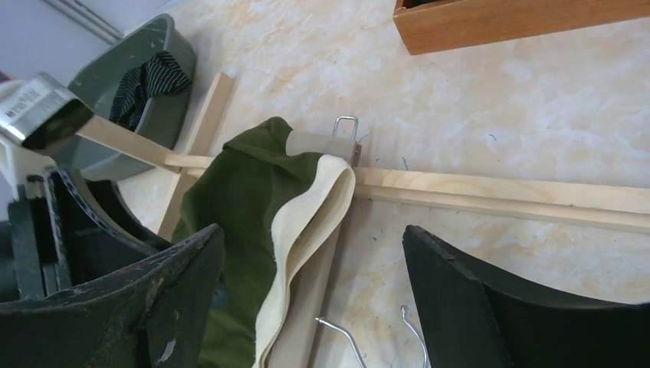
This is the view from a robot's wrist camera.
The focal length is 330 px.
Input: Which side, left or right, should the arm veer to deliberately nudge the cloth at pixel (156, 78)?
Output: left
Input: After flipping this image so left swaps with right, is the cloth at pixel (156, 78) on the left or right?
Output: right
